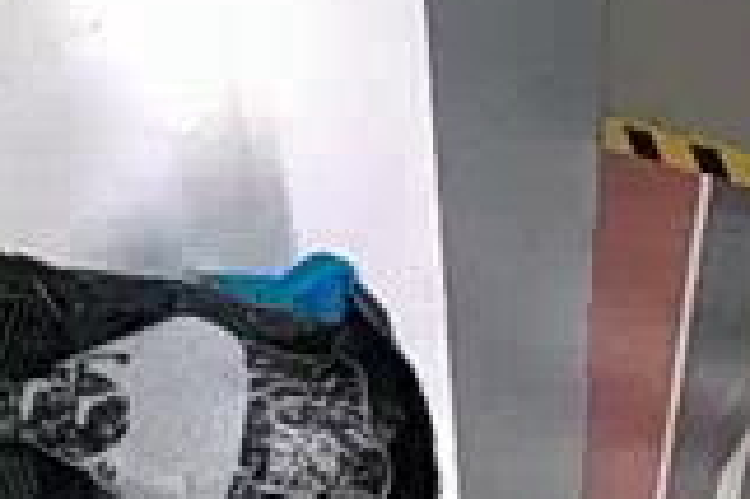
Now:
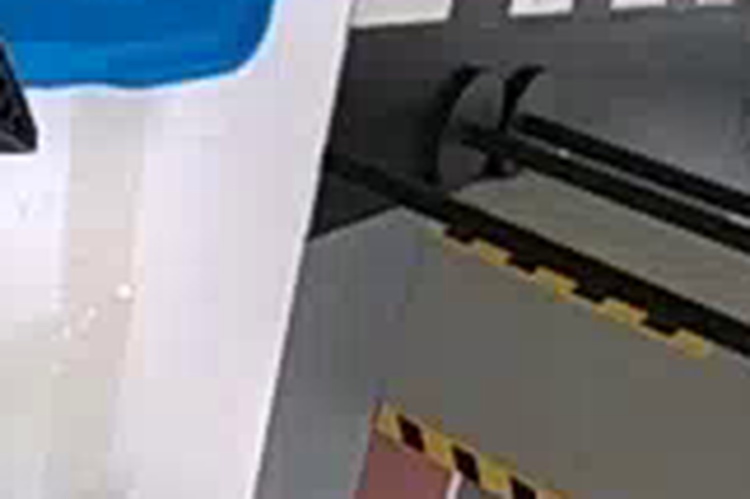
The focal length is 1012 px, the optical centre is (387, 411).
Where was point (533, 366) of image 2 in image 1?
out of view
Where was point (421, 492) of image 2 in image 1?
[667, 215]
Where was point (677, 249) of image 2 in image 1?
out of view
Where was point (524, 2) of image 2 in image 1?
out of view
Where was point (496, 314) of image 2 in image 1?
out of view
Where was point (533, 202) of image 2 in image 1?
out of view
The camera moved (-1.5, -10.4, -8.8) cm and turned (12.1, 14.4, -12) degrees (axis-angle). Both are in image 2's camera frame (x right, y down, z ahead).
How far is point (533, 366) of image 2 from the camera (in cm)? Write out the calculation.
In image 1: out of view, so can't triangulate
Estimated depth ≈ 263.1 cm
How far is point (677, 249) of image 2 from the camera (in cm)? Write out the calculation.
In image 1: out of view, so can't triangulate
Estimated depth ≈ 270.2 cm
